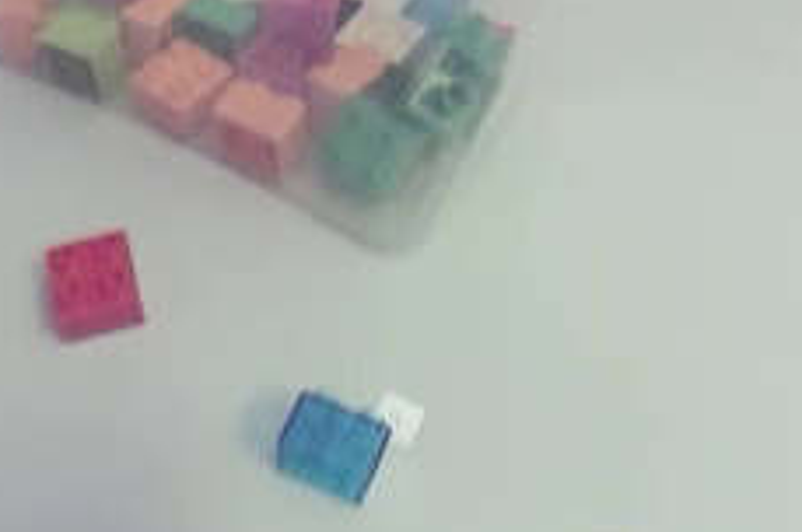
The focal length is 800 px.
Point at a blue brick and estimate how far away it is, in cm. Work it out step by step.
Location: (334, 439)
Edges: (284, 425), (377, 467)
Span in the image = sqrt((377 - 284)**2 + (467 - 425)**2) = 102 px
True span ~ 3.1 cm
Depth = focal length * true span / span in the image = 800 * 3.1 / 102 = 24.3 cm
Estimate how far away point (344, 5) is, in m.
0.20
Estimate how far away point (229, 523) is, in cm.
26.1
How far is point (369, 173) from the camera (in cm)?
26.5
